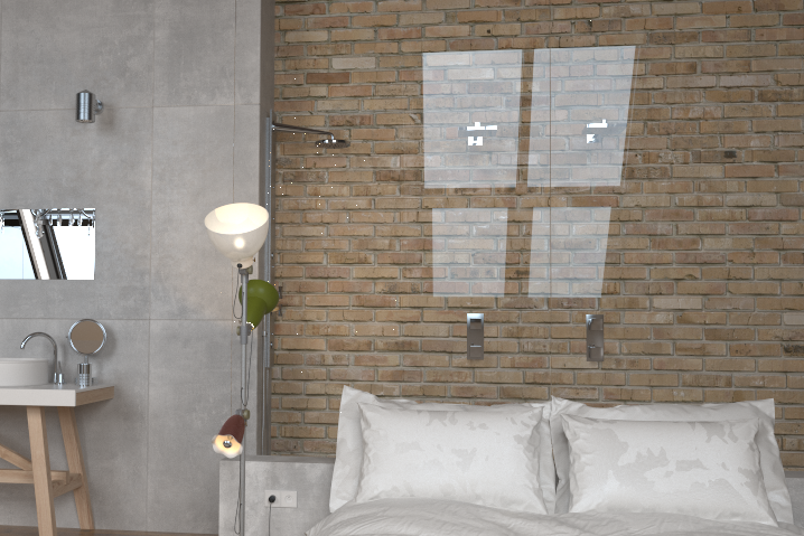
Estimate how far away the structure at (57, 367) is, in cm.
517.3
